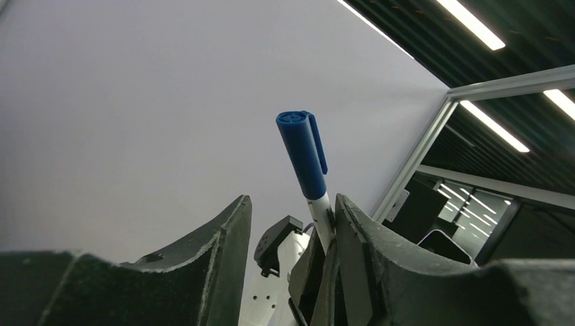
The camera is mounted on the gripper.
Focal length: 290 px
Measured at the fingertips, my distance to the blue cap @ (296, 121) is 5.5cm.
